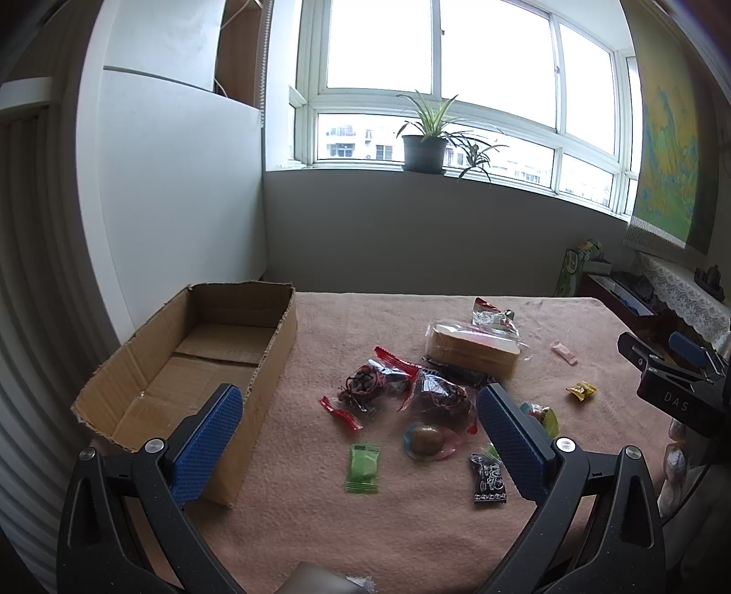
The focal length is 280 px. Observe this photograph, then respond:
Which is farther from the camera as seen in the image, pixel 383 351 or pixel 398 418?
pixel 383 351

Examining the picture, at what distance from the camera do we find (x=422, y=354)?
0.337 m

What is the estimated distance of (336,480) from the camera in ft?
0.616

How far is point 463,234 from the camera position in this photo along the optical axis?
2.831 feet

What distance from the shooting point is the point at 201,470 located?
0.219 ft

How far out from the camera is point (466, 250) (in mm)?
887

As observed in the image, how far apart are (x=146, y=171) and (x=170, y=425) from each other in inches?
13.15

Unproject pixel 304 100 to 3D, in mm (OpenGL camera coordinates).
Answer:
(-289, 1059, -1165)

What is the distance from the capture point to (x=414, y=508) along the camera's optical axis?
167 millimetres

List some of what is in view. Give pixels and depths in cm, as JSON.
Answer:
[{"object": "empty cardboard box", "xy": [192, 361], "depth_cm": 29.4}, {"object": "yellow candy", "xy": [581, 391], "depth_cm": 24.4}, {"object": "black packet", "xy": [488, 479], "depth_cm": 17.8}, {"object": "bagged bread loaf", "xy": [475, 352], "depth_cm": 27.5}, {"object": "green packet", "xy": [363, 467], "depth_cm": 19.6}]

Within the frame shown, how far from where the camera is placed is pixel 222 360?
30.2 centimetres

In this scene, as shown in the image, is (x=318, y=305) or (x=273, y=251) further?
(x=273, y=251)

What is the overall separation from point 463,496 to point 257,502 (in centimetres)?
15.8

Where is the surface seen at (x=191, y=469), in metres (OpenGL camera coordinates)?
(-0.050, -0.050, -0.062)

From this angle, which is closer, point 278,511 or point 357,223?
point 278,511

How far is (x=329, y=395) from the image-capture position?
27.1 cm

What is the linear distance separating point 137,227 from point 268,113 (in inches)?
25.21

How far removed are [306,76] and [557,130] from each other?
5.325ft
